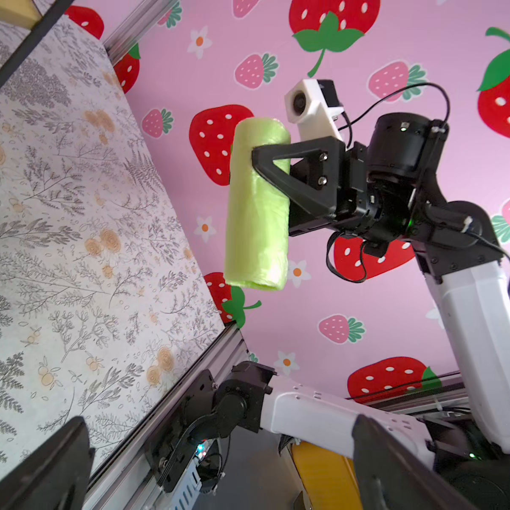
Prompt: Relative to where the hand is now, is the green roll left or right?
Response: In this image, the green roll sits on the gripper's right.

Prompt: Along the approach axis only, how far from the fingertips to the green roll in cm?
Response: Looking down the gripper's axis, the fingertips are behind the green roll by 17.0 centimeters.

